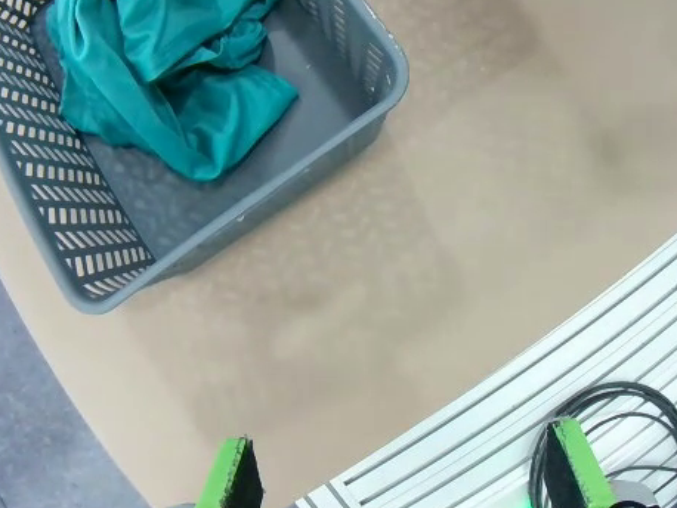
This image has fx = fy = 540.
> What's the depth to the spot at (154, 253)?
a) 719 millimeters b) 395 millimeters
b)
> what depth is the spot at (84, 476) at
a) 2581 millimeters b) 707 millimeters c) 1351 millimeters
c)
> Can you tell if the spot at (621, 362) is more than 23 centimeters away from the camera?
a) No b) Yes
b)
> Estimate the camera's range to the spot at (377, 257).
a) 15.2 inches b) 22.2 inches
a)
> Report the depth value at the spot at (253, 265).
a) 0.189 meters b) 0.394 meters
b)
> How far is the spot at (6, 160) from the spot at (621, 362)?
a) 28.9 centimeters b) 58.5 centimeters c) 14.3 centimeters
b)
